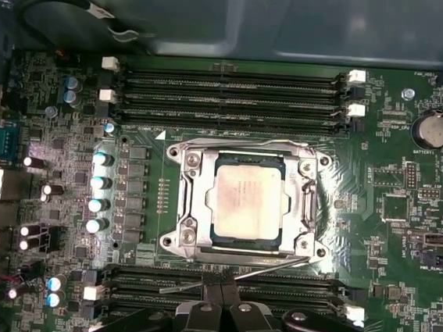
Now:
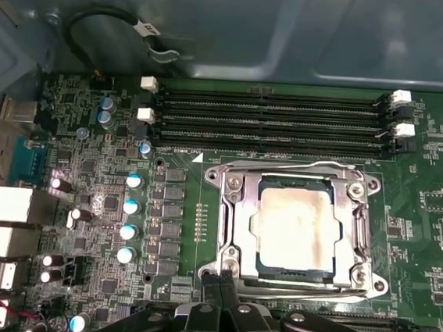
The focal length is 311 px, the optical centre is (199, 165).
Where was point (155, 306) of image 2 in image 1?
[122, 269]
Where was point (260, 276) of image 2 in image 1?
[214, 244]
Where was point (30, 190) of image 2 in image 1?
[1, 171]
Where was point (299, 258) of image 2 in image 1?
[250, 229]
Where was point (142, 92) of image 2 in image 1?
[104, 72]
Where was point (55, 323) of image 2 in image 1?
[37, 283]
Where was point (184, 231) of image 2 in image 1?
[148, 204]
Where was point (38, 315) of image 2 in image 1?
[19, 278]
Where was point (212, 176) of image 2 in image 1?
[173, 153]
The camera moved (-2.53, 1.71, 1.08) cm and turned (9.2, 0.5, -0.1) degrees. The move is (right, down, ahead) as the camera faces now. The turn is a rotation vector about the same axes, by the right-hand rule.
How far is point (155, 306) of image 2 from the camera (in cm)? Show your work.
Same point in image 1: (122, 269)
Lens distortion: small
With the camera's turn undone = (122, 269) rotated by (-9.2, -0.5, 0.1) degrees = (113, 328)
Shift in x = 113 - 155 = -42 px
Pixels from centre = 113 - 199 = -86 px
Depth = (focal length * move right - pixels from centre * move ahead) / shift = (311 * (-2.53) - (-86) * 1.08) / (-42) = (-786.83 - (-92.88)) / (-42) = -693.95 / (-42) = 16.5 cm
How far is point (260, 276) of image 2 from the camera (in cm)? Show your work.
Same point in image 1: (214, 244)
Lens distortion: small
With the camera's turn undone = (214, 244) rotated by (-9.2, -0.5, 0.1) degrees = (212, 300)
Shift in x = 212 - 260 = -48 px
Pixels from centre = 212 - 199 = 13 px
Depth = (focal length * move right - pixels from centre * move ahead) / shift = (311 * (-2.53) - 13 * 1.08) / (-48) = (-786.83 - 14.04) / (-48) = -800.87 / (-48) = 16.7 cm
